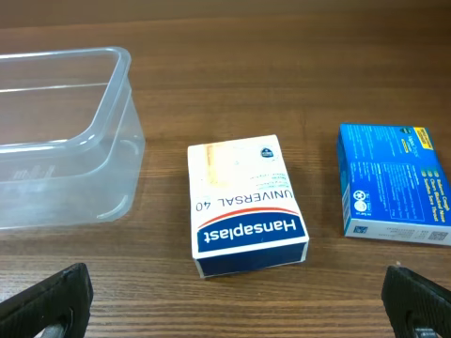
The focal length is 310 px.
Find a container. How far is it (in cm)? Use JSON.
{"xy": [23, 121], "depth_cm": 36.6}
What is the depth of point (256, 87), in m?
0.39
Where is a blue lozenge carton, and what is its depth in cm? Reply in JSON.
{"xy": [399, 202], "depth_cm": 22.9}
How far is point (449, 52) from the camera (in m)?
0.44
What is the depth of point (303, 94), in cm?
38.0
